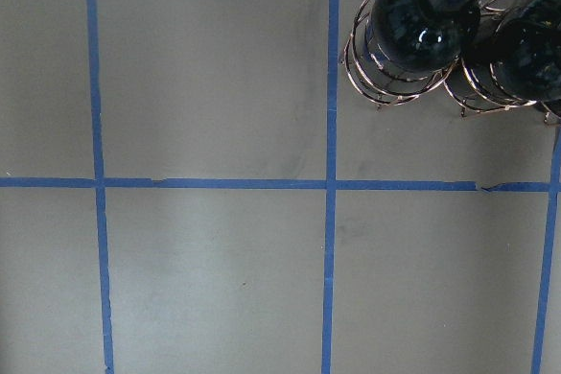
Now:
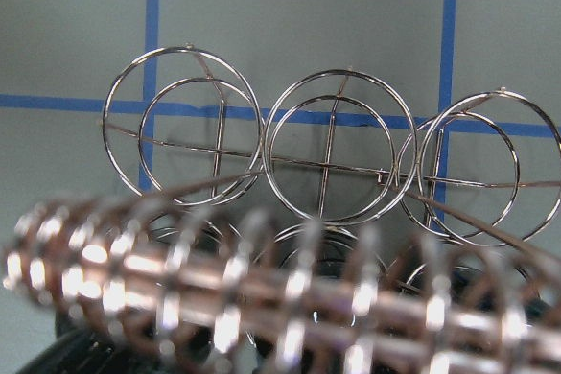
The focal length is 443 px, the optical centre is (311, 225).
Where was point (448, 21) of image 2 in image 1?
out of view
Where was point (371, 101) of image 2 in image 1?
out of view
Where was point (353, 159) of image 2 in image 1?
out of view
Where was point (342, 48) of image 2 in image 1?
out of view
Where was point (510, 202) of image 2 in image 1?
out of view
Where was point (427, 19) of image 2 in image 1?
out of view
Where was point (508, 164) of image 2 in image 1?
out of view
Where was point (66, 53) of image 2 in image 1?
out of view
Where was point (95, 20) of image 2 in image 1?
out of view
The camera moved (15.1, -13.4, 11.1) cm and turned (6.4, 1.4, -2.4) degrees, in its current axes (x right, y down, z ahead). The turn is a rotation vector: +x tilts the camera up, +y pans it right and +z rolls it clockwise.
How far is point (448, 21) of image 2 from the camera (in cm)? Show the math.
In image 1: out of view, so can't triangulate
Depth by eye ≈ 35.2 cm
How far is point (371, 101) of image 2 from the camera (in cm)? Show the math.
In image 1: out of view, so can't triangulate
Depth by eye ≈ 35.5 cm
